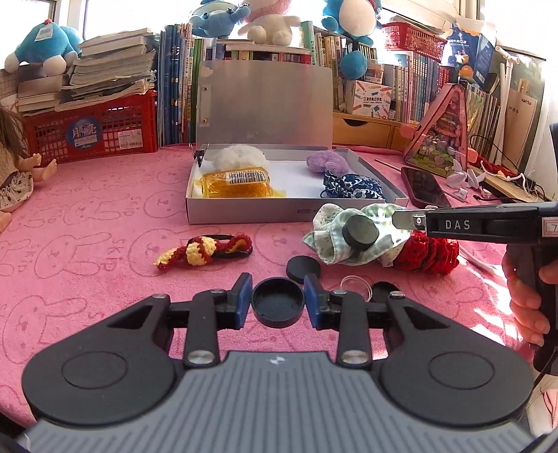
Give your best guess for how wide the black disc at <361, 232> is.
roughly 1.3 inches
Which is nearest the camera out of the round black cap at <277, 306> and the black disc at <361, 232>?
the round black cap
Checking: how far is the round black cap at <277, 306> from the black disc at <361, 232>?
roughly 4.6 inches
